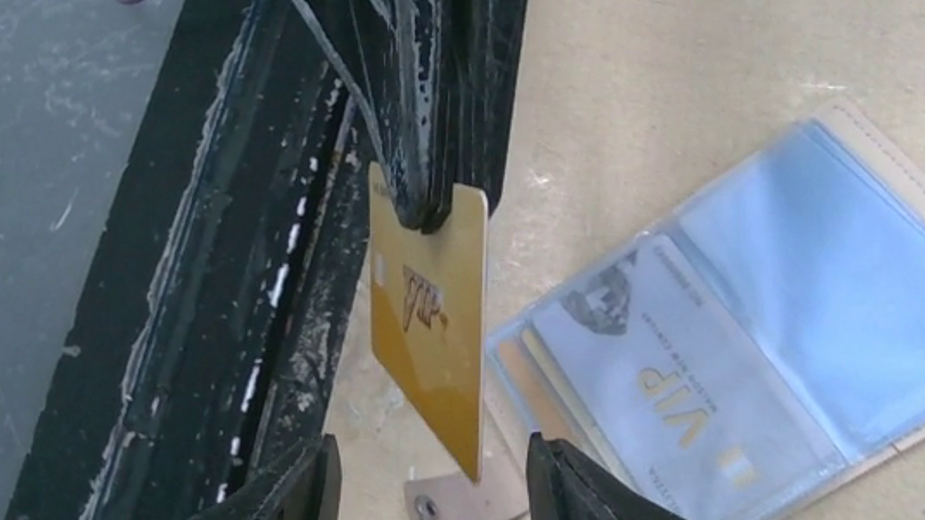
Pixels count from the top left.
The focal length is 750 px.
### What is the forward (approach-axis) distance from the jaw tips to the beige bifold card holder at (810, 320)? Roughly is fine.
around 0.08 metres

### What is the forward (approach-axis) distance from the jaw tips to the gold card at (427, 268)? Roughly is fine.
around 0.03 metres

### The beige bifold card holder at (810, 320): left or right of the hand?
right

